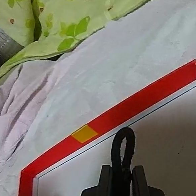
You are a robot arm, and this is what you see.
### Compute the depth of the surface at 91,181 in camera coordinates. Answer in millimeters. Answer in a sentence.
The camera sees the surface at 91,181 at a depth of 201 millimeters.

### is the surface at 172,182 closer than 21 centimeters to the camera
Yes.

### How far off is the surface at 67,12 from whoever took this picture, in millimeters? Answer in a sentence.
The surface at 67,12 lies at roughly 536 millimeters from the camera.

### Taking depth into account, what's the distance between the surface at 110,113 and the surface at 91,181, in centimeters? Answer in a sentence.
The direct distance between the surface at 110,113 and the surface at 91,181 works out to 7.4 centimeters.

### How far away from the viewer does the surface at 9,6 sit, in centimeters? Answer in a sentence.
The estimated depth of the surface at 9,6 from the camera is 61.3 centimeters.

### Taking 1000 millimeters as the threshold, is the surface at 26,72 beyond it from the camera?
No.

